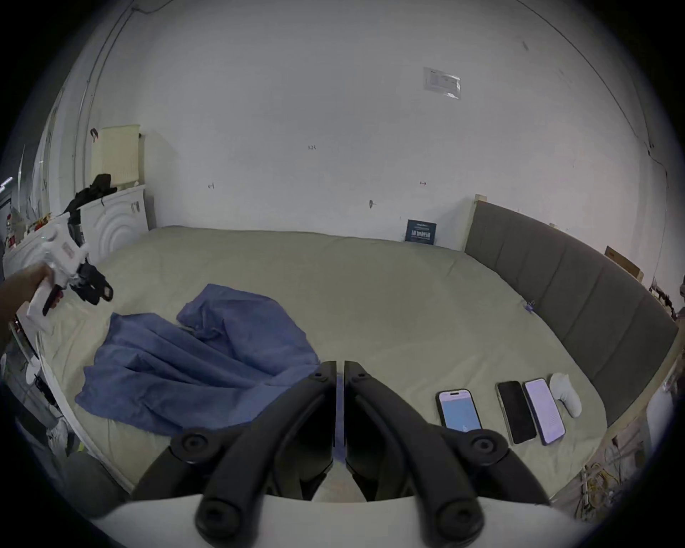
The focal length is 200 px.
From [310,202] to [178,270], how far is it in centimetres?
73.3

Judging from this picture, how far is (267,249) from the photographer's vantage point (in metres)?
0.806

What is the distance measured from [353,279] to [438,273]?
1.114ft

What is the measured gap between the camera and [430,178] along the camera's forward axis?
3.147ft

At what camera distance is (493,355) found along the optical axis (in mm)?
359

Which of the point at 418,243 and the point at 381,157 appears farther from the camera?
the point at 418,243

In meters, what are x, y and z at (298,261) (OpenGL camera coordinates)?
(-0.160, 0.048, -0.723)

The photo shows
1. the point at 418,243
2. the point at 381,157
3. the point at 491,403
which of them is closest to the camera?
the point at 491,403

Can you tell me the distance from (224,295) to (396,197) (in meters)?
0.940

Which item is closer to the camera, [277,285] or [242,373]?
[242,373]

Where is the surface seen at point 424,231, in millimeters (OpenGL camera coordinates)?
(473, 247, -1094)

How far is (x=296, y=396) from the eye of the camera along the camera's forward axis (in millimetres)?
72

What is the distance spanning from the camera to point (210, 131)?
0.838m

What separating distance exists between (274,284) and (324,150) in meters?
0.765

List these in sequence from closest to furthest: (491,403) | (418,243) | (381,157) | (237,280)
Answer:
(491,403) → (237,280) → (381,157) → (418,243)

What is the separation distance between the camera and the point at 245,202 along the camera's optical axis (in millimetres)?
1048

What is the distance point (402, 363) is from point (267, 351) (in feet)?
0.837

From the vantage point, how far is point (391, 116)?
0.821 meters

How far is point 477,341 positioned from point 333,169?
0.978m

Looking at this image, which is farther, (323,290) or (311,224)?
(311,224)

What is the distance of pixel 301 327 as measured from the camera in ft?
1.394

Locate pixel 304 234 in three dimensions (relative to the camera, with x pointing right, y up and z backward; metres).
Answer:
(-0.200, 0.210, -1.035)

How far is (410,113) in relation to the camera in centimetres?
80.4
